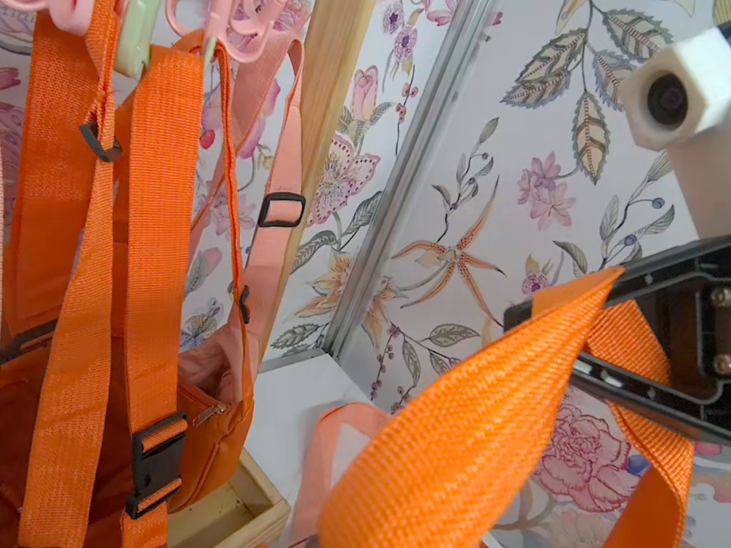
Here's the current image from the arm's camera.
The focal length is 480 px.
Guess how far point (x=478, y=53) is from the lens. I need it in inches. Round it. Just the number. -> 28
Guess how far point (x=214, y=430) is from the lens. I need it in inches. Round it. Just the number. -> 16
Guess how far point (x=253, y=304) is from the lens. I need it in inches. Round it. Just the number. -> 17
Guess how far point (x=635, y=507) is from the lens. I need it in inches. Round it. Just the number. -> 7
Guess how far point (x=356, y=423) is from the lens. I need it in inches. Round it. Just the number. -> 29
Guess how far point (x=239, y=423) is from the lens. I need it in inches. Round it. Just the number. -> 16
